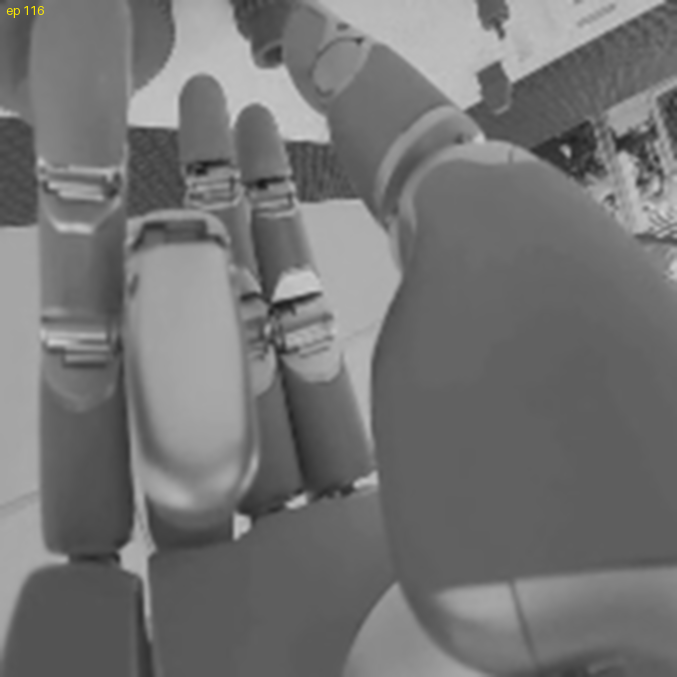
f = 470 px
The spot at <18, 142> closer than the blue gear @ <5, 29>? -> No.
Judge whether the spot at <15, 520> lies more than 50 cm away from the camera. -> Yes.
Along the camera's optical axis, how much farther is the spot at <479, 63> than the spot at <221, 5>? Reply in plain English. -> Around 12 cm, I think.
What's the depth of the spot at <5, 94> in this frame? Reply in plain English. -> It's about 11 cm away.
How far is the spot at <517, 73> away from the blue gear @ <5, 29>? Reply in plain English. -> Around 32 cm, point to point.
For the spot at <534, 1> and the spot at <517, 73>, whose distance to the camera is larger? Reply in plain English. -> The spot at <517, 73>, by depth.
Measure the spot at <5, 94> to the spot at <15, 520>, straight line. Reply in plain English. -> It's about 119 cm.
